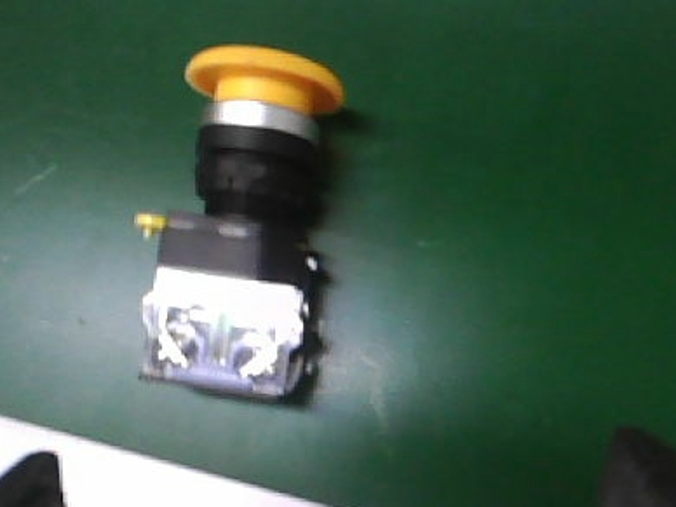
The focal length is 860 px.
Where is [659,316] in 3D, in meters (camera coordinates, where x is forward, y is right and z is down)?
(0.210, 0.078, 0.015)

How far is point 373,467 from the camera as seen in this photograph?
0.681 feet

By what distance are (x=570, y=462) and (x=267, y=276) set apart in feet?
0.278

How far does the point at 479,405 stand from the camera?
0.686 ft

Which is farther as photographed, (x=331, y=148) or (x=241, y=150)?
(x=331, y=148)

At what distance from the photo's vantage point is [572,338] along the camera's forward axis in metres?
0.211

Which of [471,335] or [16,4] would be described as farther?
[16,4]

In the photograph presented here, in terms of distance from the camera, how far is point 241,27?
234 mm

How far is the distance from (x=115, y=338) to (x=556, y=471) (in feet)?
0.374

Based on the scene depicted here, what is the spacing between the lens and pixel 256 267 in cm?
20.0

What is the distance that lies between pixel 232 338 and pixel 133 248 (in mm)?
44

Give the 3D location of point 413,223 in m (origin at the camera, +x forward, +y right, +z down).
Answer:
(0.220, 0.019, -0.008)

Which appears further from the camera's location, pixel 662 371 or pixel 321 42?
pixel 321 42

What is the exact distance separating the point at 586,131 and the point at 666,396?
0.069 metres

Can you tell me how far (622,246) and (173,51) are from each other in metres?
0.128

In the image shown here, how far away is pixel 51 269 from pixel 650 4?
171mm

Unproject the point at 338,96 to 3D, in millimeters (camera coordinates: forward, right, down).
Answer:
(208, 0, -38)

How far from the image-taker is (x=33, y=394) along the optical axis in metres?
0.217

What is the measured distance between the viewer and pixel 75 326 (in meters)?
0.220

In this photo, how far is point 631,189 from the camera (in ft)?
0.713

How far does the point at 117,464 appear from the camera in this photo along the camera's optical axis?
0.925 ft
